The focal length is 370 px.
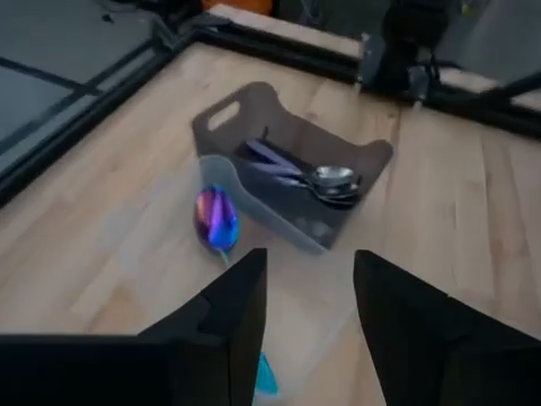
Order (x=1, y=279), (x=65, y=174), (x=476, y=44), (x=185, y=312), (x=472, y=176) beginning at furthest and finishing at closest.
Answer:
(x=476, y=44), (x=472, y=176), (x=65, y=174), (x=1, y=279), (x=185, y=312)

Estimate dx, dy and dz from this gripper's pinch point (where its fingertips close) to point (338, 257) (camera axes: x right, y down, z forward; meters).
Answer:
(0.058, 0.037, 0.272)

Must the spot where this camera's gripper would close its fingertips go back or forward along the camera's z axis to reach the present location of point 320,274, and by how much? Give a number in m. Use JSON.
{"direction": "forward", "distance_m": 0.257}

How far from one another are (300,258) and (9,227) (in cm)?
28.6

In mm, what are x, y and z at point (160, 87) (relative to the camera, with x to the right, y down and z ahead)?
(-164, -173, 553)

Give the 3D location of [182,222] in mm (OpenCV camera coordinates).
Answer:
(-93, 21, 388)

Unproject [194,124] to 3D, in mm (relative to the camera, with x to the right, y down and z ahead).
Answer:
(-78, -80, 379)

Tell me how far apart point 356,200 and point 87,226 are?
289mm

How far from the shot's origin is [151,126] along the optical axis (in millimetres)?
488

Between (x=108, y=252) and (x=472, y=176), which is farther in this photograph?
(x=472, y=176)

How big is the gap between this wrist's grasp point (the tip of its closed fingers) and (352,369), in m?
0.239

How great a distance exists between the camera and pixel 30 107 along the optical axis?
1788mm

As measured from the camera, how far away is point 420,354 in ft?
0.218

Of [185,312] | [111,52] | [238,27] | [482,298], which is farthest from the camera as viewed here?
[111,52]

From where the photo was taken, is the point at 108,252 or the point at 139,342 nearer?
the point at 139,342

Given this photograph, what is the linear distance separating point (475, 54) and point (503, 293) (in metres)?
3.040

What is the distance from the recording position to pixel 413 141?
1.768ft

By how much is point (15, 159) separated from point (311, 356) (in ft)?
1.198

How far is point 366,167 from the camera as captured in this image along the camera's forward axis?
0.422 meters

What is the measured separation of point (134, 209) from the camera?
39.3cm

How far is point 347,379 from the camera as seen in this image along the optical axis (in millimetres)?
300

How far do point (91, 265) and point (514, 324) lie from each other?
0.416 m

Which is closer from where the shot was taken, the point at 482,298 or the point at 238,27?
the point at 482,298

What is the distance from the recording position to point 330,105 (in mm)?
577

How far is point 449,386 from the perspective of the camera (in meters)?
0.058

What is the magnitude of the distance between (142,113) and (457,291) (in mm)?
448

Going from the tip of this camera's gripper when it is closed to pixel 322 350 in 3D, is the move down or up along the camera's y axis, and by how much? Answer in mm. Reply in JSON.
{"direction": "down", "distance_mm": 108}
